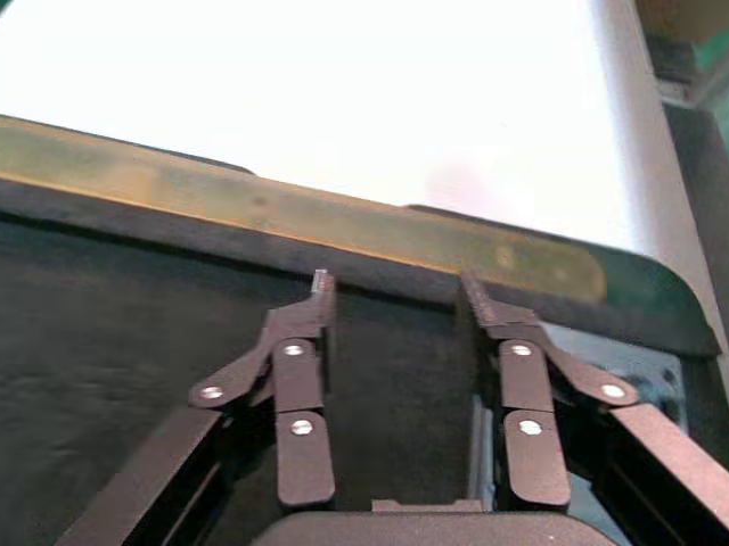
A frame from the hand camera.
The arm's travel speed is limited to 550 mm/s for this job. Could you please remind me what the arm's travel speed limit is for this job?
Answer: The arm's travel speed limit is 550 mm/s.
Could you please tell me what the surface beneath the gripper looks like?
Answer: A dark, nearly black surface
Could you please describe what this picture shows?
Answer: A two-fingered gripper reaches over a dark surface towards a bright white, silver-edged object with a dark border and a yellowish-brown strip along its near side.
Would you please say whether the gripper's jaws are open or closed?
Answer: Open
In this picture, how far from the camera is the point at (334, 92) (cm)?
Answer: About 38.8 cm.
